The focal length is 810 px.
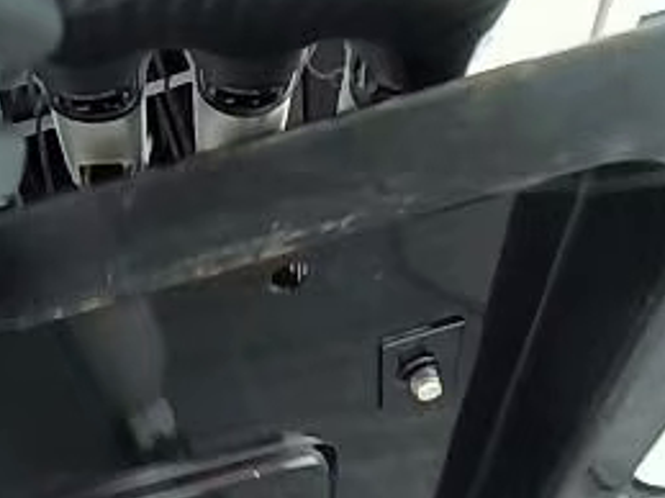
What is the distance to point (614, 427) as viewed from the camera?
0.538 ft

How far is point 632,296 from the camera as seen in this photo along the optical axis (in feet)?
0.49

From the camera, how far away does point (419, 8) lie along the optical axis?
125 millimetres

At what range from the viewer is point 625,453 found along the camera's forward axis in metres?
0.17

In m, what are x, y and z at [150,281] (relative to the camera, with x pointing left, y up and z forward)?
(0.026, -0.004, 0.116)

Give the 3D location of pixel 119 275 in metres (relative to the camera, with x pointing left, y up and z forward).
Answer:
(0.030, -0.003, 0.113)

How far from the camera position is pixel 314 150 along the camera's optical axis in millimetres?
118

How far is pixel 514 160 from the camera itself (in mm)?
124

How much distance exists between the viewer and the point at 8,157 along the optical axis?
0.225 ft

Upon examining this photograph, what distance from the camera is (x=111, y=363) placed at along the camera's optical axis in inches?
5.85

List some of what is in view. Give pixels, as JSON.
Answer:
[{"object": "black side panel", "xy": [424, 329]}]
